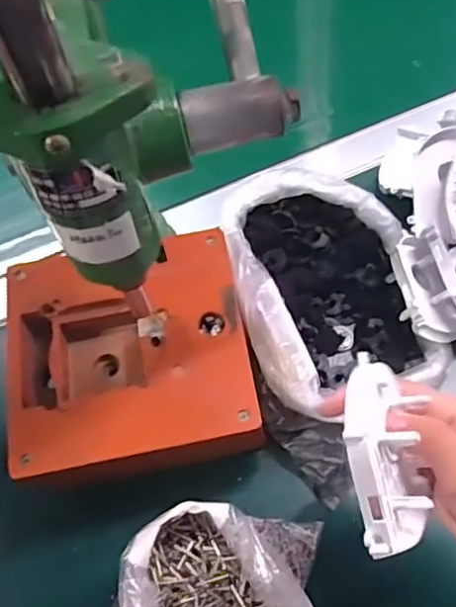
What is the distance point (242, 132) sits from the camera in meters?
0.28

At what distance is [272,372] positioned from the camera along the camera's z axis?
39.7cm

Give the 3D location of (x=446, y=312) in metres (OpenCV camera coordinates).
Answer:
(0.164, 0.008, 0.439)

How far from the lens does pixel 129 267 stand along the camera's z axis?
31.0 centimetres

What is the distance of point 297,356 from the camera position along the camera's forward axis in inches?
15.58

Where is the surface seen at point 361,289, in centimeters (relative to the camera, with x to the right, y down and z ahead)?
(10.4, -1.0, 46.2)

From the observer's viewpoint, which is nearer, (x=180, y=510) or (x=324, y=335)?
(x=180, y=510)

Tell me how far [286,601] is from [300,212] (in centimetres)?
28.2

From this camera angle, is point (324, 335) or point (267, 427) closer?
point (267, 427)

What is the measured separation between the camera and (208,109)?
0.27 meters

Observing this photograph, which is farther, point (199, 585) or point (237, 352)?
point (237, 352)

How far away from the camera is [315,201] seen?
18.75 inches

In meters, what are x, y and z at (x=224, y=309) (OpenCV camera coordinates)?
(-0.001, 0.006, 0.404)

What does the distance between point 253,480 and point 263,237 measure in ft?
0.60

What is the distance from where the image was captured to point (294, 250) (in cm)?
47.0

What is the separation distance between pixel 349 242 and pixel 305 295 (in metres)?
0.06

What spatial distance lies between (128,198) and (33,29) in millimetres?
77

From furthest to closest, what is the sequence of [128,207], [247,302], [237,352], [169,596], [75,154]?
[247,302] → [237,352] → [169,596] → [128,207] → [75,154]

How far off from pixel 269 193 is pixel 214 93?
7.79 inches

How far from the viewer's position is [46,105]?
0.738ft

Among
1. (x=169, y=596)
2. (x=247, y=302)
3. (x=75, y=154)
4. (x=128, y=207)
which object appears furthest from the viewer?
(x=247, y=302)

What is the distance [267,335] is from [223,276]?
5.1cm

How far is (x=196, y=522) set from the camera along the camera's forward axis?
369 mm
